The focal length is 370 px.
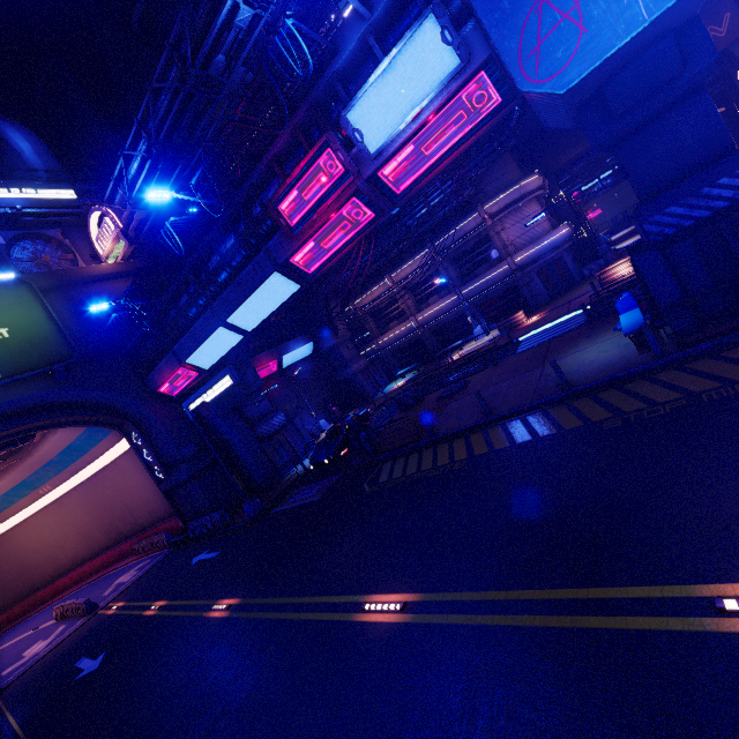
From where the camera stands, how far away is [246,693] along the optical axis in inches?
308

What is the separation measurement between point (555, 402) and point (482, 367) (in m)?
10.6

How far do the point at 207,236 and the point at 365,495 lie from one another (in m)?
13.0

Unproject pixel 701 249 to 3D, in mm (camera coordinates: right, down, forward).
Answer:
(9293, -3346, 10344)

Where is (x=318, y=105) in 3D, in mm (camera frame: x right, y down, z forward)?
(-1658, -8513, 11922)

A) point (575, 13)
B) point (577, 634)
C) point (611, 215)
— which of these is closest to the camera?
point (577, 634)

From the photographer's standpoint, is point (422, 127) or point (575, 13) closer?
point (575, 13)

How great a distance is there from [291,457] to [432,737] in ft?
74.2

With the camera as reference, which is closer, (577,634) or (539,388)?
(577,634)

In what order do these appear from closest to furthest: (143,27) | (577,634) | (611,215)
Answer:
(577,634)
(143,27)
(611,215)

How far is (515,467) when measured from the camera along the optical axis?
32.9 feet

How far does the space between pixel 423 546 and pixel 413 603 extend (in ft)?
5.56

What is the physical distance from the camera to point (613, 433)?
8914 mm

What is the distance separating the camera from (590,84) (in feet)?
31.1

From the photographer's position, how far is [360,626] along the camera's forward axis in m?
7.72

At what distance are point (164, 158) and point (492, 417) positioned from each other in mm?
25059

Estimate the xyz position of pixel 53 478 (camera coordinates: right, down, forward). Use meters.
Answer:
(-27.38, 9.46, 32.03)

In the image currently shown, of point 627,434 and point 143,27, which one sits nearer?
point 627,434

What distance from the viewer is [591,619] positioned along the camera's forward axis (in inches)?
205

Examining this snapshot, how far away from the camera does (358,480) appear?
53.6ft

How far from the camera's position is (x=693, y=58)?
9.48 metres

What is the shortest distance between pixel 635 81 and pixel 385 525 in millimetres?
14113

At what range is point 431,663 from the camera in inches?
236
